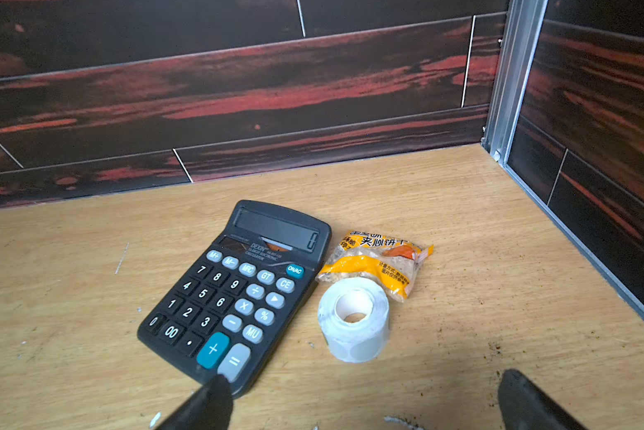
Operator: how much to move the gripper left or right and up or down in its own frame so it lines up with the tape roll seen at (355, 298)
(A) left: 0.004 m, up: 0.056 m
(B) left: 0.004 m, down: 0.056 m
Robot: (B) left: 0.004 m, down: 0.056 m
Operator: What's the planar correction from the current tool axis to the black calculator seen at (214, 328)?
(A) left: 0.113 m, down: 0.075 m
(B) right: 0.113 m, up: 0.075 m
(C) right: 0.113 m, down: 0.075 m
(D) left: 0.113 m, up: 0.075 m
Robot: (A) left: 0.113 m, down: 0.075 m
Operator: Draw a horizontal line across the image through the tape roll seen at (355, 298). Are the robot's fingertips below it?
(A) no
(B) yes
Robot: (B) yes
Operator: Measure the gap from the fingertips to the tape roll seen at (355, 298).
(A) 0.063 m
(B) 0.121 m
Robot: (B) 0.121 m
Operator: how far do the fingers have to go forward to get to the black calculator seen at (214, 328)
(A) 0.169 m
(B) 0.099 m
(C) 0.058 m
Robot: (B) 0.099 m
